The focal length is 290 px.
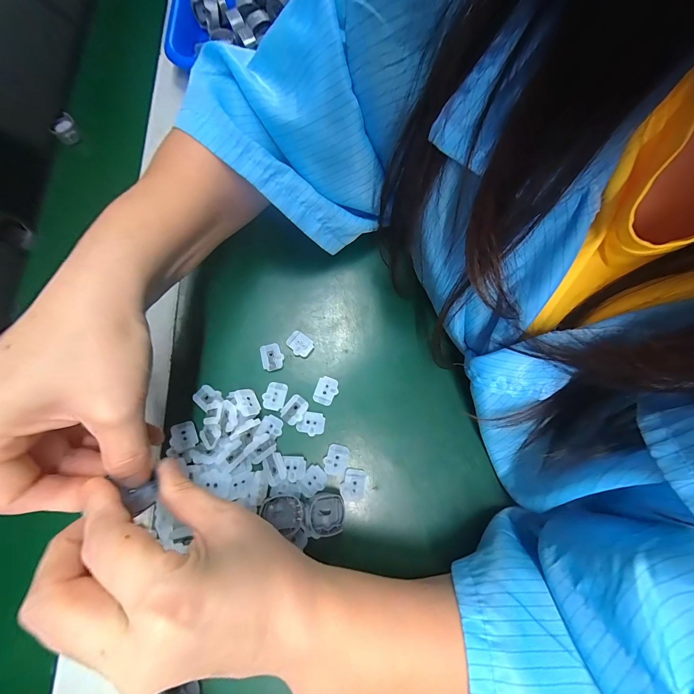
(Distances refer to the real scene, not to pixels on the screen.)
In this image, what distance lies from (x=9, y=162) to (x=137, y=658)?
44.78 inches

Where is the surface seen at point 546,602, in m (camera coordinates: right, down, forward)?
(0.105, 0.135, 0.154)

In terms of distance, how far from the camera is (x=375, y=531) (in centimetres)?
21.0

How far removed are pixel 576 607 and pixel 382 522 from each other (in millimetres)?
111

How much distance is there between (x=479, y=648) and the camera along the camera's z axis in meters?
0.142

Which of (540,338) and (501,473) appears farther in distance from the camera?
(501,473)

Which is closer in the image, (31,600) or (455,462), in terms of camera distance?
(31,600)

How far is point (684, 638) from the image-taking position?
4.58 inches

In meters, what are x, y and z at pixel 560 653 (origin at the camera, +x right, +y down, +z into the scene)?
(0.104, 0.149, 0.142)

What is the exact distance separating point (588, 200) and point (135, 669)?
0.275m

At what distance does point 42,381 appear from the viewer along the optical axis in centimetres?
11.5

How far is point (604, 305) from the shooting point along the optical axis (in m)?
0.172

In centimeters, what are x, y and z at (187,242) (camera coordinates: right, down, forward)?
(-9.7, -6.3, 17.6)

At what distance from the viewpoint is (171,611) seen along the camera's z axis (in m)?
0.107

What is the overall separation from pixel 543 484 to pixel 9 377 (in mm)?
266

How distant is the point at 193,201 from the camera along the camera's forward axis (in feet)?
0.570

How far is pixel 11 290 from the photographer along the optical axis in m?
0.884

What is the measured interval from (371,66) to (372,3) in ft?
0.075

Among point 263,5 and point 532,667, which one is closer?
point 532,667

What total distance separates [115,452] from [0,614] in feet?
0.918

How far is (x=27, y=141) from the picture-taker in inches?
29.55

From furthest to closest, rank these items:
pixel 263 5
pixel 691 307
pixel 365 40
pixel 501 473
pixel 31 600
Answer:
pixel 263 5 → pixel 501 473 → pixel 365 40 → pixel 691 307 → pixel 31 600

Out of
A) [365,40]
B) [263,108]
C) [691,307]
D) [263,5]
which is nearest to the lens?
[691,307]
